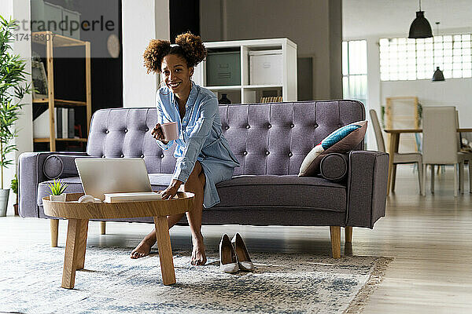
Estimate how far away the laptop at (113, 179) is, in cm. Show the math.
Edges: (80, 181), (146, 168)
Actual span ~ 29.4 cm
Span in the image = sqrt((146 - 80)**2 + (181 - 168)**2) = 67 px
Focal length ~ 610 px
Distance from the camera = focal length * actual span / span in the image = 610 * 29.4 / 67 = 267.7 cm
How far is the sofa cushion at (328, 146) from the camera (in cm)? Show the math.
Edges: (299, 168), (367, 125)
Actual span ~ 42.3 cm
Span in the image = sqrt((367 - 299)**2 + (168 - 125)**2) = 80 px
Distance from the camera = focal length * actual span / span in the image = 610 * 42.3 / 80 = 322.5 cm
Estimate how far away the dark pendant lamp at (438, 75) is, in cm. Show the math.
Edges: (438, 66), (438, 81)
Actual span ~ 28.3 cm
Span in the image = 81 - 66 = 15 px
Distance from the camera = focal length * actual span / span in the image = 610 * 28.3 / 15 = 1150.9 cm
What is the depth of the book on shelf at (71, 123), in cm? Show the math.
Edges: (71, 108), (71, 138)
Actual span ~ 29.3 cm
Span in the image = 138 - 108 = 30 px
Distance from the camera = focal length * actual span / span in the image = 610 * 29.3 / 30 = 595.8 cm
